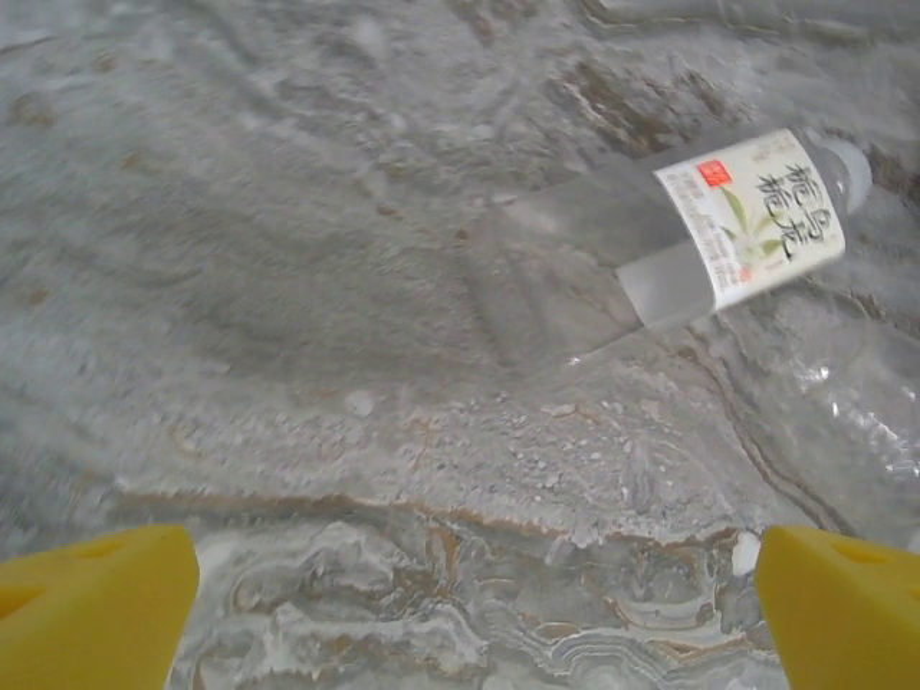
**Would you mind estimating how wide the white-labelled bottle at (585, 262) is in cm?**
Roughly 6.5 centimeters

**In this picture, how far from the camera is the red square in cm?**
Roughly 22.3 centimeters

